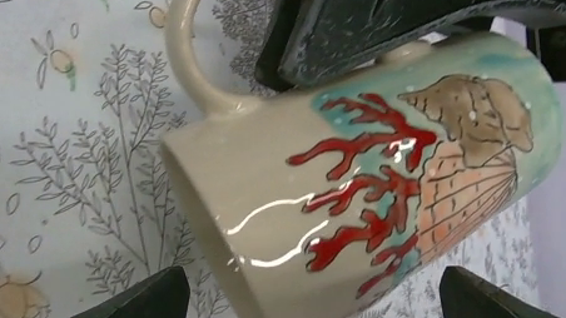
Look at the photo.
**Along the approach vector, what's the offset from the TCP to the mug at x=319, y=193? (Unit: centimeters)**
1.2 centimeters.

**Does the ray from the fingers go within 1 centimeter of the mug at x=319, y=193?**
No.

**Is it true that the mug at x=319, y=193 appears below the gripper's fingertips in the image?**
No.

